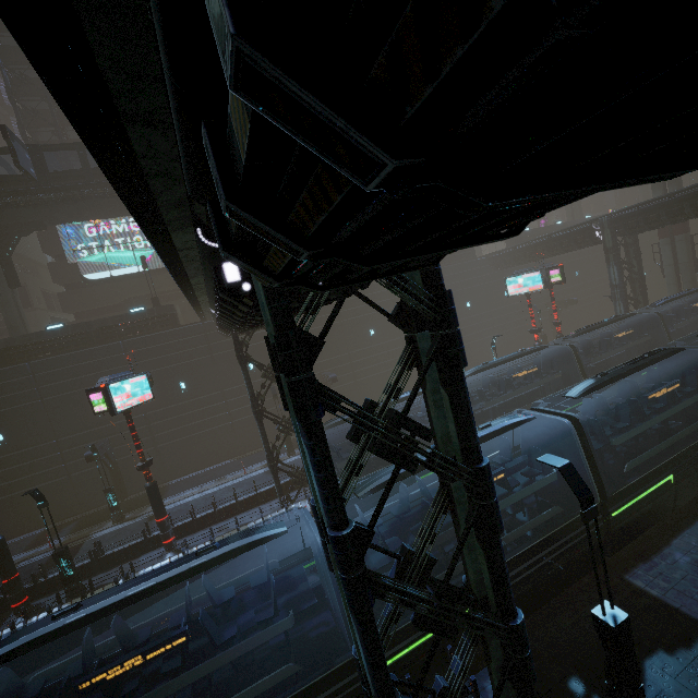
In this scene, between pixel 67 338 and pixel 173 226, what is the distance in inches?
1064

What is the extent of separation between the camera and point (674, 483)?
12203 mm

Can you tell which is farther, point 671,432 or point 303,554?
point 303,554

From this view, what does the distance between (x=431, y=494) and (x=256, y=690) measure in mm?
6296

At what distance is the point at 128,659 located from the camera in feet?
21.4

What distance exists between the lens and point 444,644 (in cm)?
883

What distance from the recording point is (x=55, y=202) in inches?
1041

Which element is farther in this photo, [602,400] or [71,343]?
[71,343]

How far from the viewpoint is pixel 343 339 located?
33.9 meters

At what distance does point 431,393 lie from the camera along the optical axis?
6.55 meters

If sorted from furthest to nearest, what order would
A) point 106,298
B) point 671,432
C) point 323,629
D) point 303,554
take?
1. point 106,298
2. point 303,554
3. point 671,432
4. point 323,629

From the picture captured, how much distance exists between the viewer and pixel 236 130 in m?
1.98

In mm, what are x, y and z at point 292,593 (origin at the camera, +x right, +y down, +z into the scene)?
(-1433, 6248, 8906)

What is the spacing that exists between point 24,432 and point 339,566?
1223 inches

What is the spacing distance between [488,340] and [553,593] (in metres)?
32.1

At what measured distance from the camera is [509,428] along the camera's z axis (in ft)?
35.6

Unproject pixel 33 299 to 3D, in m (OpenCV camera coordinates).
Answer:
(-33.98, -5.34, 37.56)

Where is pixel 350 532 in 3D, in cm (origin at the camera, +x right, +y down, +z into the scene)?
(2, 266, 505)

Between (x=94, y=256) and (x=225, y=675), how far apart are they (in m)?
38.9

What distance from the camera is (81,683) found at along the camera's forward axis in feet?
20.6

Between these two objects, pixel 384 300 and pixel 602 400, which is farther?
pixel 384 300

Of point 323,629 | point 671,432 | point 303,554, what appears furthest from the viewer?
point 303,554

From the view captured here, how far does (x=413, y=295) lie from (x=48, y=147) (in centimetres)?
3419
